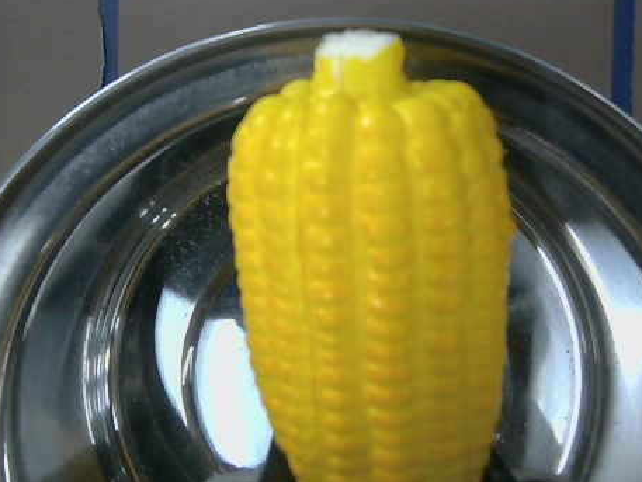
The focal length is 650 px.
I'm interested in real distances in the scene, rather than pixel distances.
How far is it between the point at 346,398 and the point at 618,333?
0.13 metres

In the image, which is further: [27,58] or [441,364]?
[27,58]

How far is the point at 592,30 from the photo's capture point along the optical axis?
0.30m

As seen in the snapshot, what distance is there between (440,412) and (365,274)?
0.104 feet

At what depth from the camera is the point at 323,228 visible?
0.384 ft

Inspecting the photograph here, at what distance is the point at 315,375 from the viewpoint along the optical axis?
0.411 feet

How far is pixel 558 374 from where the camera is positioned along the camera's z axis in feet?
0.79

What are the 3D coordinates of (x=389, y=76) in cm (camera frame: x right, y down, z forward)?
(1.3, -3.0, 11.9)

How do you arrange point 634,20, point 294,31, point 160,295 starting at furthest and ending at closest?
point 634,20 → point 160,295 → point 294,31

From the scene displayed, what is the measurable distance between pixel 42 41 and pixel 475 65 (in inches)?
8.59

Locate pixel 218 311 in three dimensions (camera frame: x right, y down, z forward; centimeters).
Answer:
(-4.2, 2.9, 27.2)

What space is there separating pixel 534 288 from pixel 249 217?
0.479ft

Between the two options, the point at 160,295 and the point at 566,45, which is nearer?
the point at 160,295

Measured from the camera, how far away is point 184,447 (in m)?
0.27

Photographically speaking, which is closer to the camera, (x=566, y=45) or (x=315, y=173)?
(x=315, y=173)

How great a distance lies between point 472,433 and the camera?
0.13m

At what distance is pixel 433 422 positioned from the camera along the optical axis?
4.98 inches

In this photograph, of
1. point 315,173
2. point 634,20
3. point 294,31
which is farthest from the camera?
point 634,20

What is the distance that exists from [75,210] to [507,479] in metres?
0.14

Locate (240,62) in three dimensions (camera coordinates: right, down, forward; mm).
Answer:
(-23, -51, 183)

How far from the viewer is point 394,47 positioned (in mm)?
120

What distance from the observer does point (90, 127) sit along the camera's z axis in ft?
0.60

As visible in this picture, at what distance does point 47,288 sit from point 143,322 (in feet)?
0.19
